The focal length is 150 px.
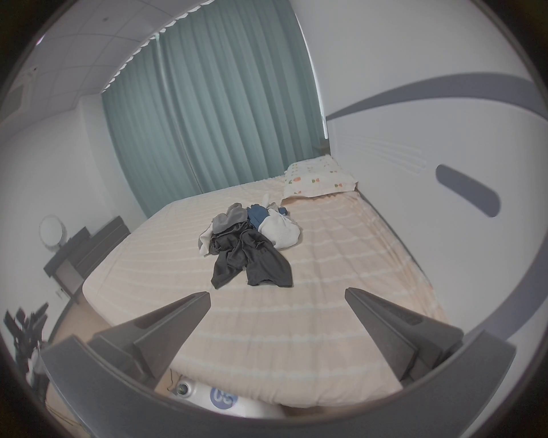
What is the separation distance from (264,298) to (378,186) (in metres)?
0.553

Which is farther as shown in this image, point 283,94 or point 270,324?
point 283,94

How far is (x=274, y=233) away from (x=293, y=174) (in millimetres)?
589

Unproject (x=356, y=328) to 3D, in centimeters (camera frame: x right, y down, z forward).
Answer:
(17.8, 23.5, 24.7)

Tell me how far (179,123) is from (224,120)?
64.6 cm

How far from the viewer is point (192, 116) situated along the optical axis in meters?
1.442

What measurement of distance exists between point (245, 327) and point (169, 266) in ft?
1.678

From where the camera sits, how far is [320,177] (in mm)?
803

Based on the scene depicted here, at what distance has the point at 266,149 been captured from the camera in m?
1.602

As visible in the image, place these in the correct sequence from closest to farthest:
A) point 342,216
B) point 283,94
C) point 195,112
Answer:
point 342,216, point 283,94, point 195,112

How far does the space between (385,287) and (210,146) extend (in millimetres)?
2025

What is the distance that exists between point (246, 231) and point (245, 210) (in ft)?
0.452

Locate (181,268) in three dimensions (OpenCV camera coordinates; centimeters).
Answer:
(-40.5, 21.6, 56.6)

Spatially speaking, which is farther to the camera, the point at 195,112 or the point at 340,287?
the point at 195,112

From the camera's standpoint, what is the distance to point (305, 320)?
0.982ft

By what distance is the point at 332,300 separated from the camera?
326mm

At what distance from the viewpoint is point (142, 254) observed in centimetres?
74.7

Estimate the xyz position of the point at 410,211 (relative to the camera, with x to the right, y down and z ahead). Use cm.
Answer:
(37.0, -2.1, 31.2)

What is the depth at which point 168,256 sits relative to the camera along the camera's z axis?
2.188 feet

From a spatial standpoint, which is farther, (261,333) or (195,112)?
(195,112)

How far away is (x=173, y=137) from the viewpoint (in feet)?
5.211

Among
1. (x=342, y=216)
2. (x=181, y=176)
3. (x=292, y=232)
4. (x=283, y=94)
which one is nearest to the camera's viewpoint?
(x=292, y=232)

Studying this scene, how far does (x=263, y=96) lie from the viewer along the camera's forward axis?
50.46 inches
